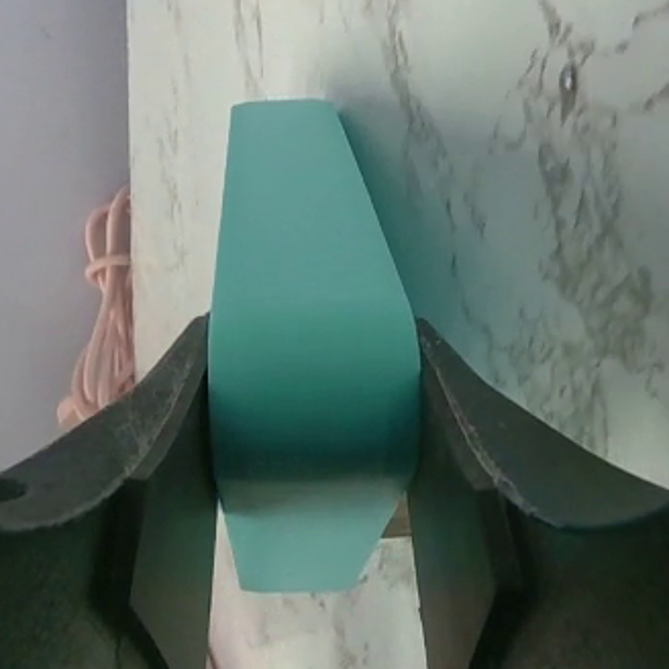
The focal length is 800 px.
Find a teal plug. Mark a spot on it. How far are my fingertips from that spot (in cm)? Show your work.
Where the fingertips would meet: pixel (316, 334), depth ≈ 14.9 cm
Teal plug: pixel (300, 282), depth ≈ 12.7 cm
Forward = object depth - fingertip depth = 12.7 - 14.9 = -2.2 cm
Right of the fingertips ≈ -0.2 cm
Down from the fingertips ≈ -1.1 cm
Total distance = √(forward² + right² + down²) = √((-2.2)² + (-0.2)² + (-1.1)²) = 2.5 cm
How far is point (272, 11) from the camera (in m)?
0.28
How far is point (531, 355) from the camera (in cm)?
17.0
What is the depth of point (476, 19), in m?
0.18
